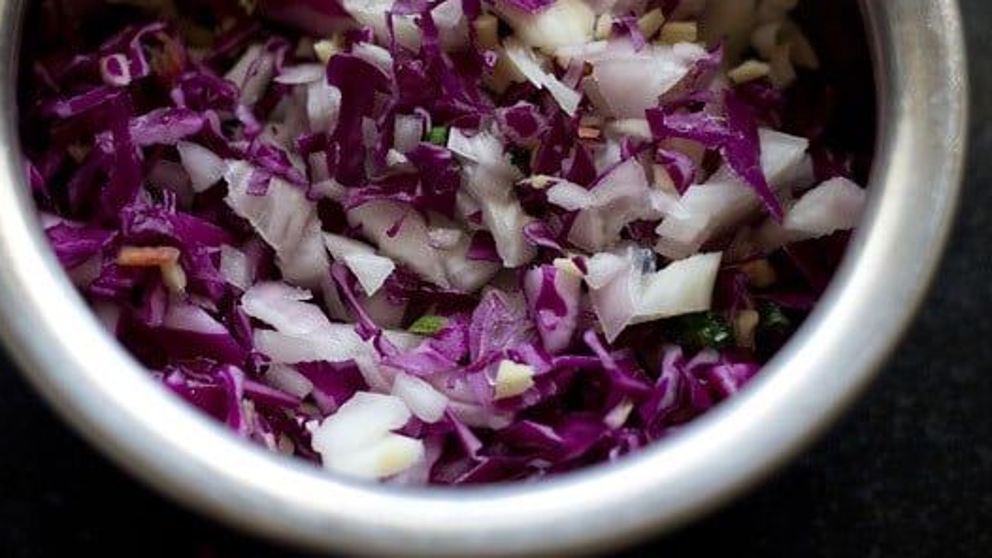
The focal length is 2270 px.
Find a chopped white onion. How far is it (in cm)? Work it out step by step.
Pixel: (366, 438)
Edges: (312, 438), (421, 442)
Span in pixels = √((421 − 312)² + (442 − 438)²) = 109 px
Real span ≈ 1.3 cm
Depth = focal length × real span ÷ span in pixels = 2270 × 1.3 ÷ 109 = 27.1 cm
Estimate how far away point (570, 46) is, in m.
0.298
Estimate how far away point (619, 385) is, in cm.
28.5
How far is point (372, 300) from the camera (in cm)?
29.7
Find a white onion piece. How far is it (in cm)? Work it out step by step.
Pixel: (727, 196)
Edges: (659, 249), (802, 138)
Span in pixels = √((802 − 659)² + (249 − 138)²) = 181 px
Real span ≈ 2.3 cm
Depth = focal length × real span ÷ span in pixels = 2270 × 2.3 ÷ 181 = 28.8 cm
